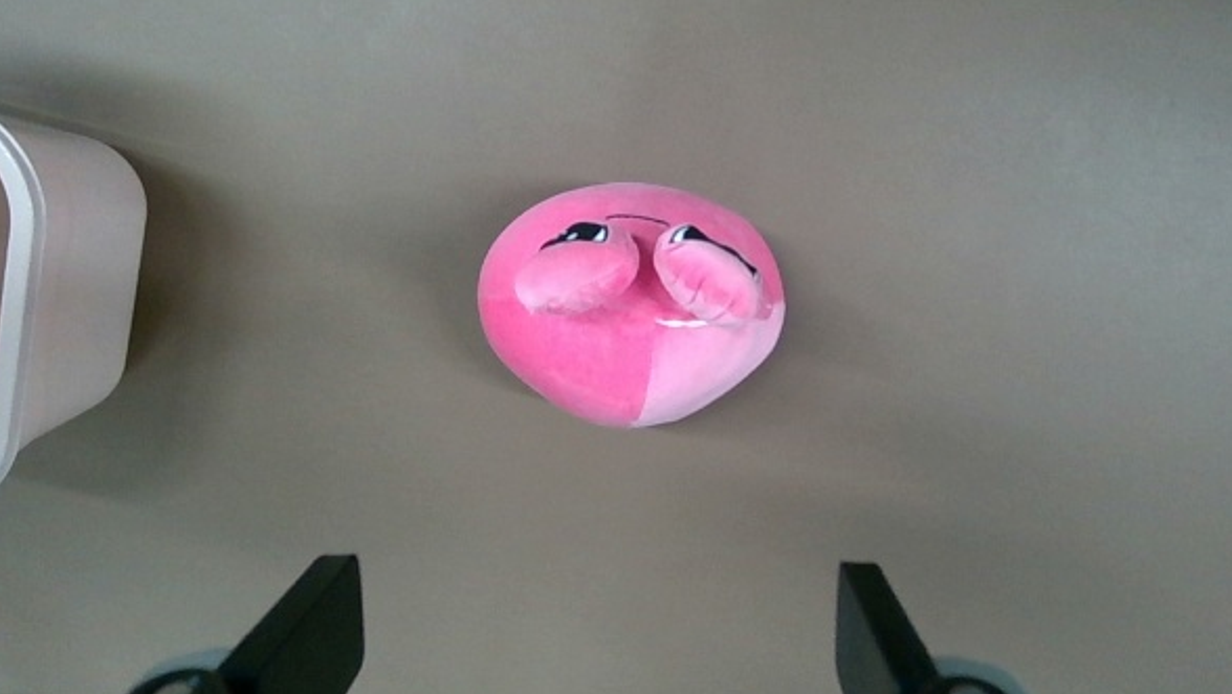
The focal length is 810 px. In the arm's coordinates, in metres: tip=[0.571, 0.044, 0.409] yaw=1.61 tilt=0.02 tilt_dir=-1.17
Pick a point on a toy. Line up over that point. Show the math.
Toy: pixel (638, 307)
Where the gripper would land: (646, 341)
Error right in the image ≈ -0.003 m
Error up in the image ≈ 0.018 m
Image right, in the arm's axes = (cos(yaw), sin(yaw)) = (cos(1.61), sin(1.61)) = (-0.039, 0.999)
Image up, in the arm's axes = (-sin(yaw), cos(yaw)) = (-0.999, -0.039)
Move = error right × image right + error up × image up = -0.003 × (-0.039, 0.999) + 0.018 × (-0.999, -0.039) = (-0.018, -0.004) m
Goal = tip + move = (0.571, 0.044) + (-0.018, -0.004) = (0.553, 0.040) m
Distance to move = √((-0.018)² + (-0.004)²) = 0.018 m
Already lined up (within 0.02 m)? 0.018 < 0.02, so yes
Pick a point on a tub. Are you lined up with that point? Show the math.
Tub: pixel (59, 286)
Where the gripper would land: (646, 341)
Error right in the image ≈ -0.335 m
Error up in the image ≈ 0.026 m
Image right, in the arm's axes = (cos(yaw), sin(yaw)) = (cos(1.61), sin(1.61)) = (-0.039, 0.999)
Image up, in the arm's axes = (-sin(yaw), cos(yaw)) = (-0.999, -0.039)
Move = error right × image right + error up × image up = -0.335 × (-0.039, 0.999) + 0.026 × (-0.999, -0.039) = (-0.013, -0.336) m
Goal = tip + move = (0.571, 0.044) + (-0.013, -0.336) = (0.558, -0.292) m
Distance to move = √((-0.013)² + (-0.336)²) = 0.336 m
Lined up (within 0.02 m)? 0.336 ≥ 0.02, so no
